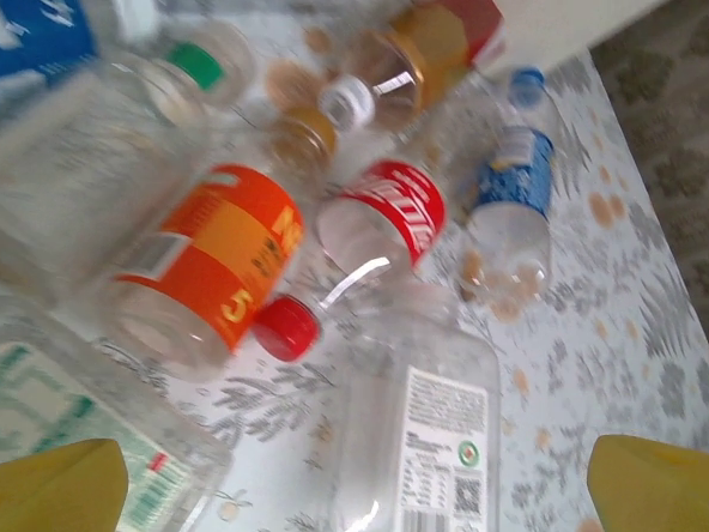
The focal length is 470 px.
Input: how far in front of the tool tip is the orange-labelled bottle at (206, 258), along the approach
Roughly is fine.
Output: 101 millimeters
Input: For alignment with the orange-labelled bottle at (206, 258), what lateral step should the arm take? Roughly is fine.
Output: left 58 millimeters
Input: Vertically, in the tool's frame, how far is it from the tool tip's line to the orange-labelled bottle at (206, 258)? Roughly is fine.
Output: up 2 millimeters
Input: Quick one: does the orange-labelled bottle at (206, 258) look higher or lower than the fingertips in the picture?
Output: higher
